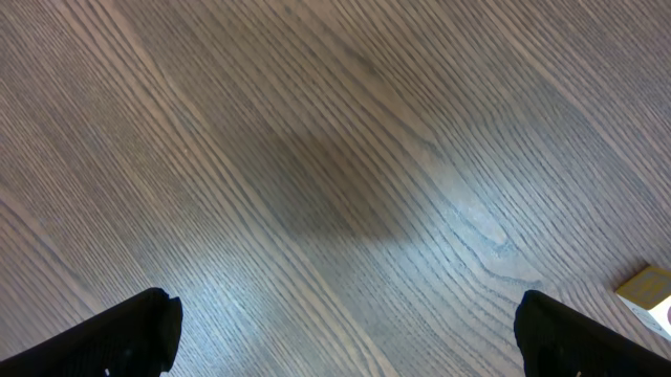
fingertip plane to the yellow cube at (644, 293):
90 millimetres
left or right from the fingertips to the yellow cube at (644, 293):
right
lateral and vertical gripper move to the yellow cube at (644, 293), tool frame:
right by 193 millimetres, down by 79 millimetres
